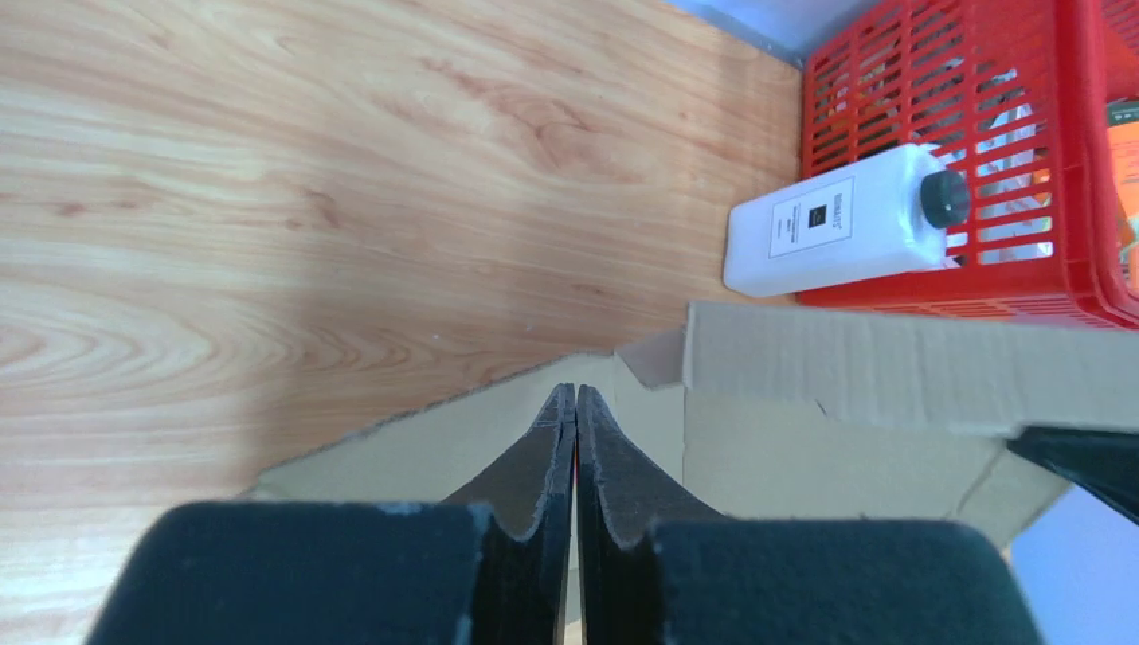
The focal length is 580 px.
To grasp the white bottle, the gripper must open about 7.9 cm.
The dark cap is at a depth of 35.1 cm.
Judging from the image, the white bottle is about 17.4 cm long.
